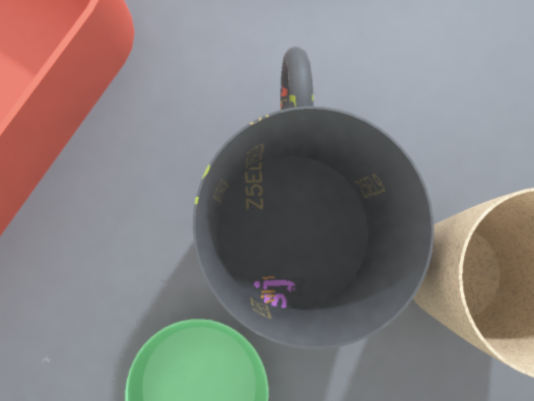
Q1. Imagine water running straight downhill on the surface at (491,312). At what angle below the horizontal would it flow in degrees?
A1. roughly 83 deg

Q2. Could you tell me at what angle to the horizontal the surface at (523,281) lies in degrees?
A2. roughly 84 deg

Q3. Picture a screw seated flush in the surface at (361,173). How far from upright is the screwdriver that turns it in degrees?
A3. roughly 86 deg

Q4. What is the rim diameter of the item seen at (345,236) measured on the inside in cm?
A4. roughly 8.9 centimetres

